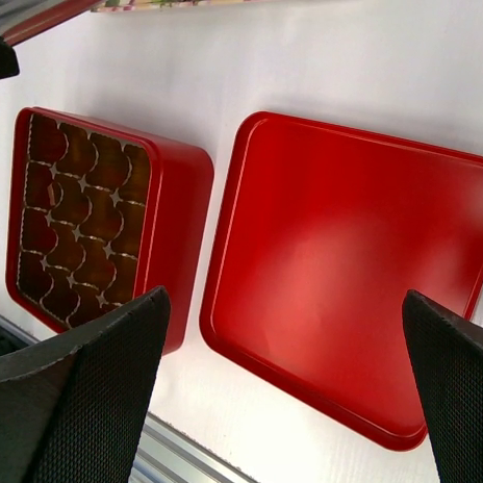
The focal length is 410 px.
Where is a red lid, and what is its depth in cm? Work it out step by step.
Location: (342, 219)
Edges: (294, 395), (385, 136)
Size in pixels = √((385 - 294)² + (395 - 136)²) = 275 px
True size ≈ 18.8 cm
Depth = focal length · true size / size in pixels = 410 · 18.8 / 275 = 28.0 cm
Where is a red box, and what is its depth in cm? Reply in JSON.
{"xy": [110, 198], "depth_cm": 32.0}
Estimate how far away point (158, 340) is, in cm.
13.7
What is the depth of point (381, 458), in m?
0.270
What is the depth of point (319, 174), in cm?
27.2
